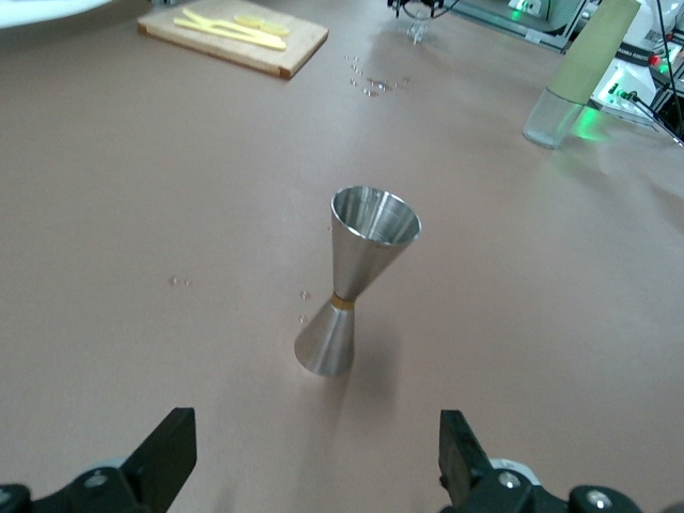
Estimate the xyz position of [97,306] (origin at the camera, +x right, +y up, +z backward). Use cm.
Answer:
(-15.8, -2.9, -26.1)

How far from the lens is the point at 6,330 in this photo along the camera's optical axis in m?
0.234

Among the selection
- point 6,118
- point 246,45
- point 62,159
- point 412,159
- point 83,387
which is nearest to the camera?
point 83,387

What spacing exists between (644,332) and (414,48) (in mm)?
886

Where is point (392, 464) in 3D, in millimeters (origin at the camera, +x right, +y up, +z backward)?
(27, -117, -236)

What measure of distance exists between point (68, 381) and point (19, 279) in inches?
3.40

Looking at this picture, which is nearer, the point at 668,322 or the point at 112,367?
the point at 112,367

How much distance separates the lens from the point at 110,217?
322 millimetres

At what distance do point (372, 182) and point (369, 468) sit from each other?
318 mm

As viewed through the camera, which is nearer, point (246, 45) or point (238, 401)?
point (238, 401)

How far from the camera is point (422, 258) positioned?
15.36 inches

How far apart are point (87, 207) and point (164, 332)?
0.140 meters

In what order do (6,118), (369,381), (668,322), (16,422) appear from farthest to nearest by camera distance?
(668,322), (6,118), (369,381), (16,422)

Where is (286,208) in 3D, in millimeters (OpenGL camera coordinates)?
(-56, 49, -390)

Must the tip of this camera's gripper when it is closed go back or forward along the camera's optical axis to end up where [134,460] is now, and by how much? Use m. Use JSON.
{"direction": "back", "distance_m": 0.049}

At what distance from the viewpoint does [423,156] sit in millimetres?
561

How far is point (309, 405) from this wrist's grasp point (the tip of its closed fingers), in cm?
9.0

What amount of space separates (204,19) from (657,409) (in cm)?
79.8

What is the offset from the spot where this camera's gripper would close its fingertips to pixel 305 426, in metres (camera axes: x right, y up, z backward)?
(-0.013, -0.034, -0.075)

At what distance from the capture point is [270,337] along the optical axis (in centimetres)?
27.9

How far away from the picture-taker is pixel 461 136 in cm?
65.5

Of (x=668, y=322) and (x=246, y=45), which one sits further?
(x=246, y=45)

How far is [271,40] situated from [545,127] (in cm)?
49.2

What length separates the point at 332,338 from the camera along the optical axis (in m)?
0.265

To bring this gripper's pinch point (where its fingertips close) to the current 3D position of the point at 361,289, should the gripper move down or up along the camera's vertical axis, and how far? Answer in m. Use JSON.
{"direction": "up", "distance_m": 0.046}

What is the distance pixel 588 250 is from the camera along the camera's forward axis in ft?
1.598

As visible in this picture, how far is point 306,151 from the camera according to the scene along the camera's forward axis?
1.589ft
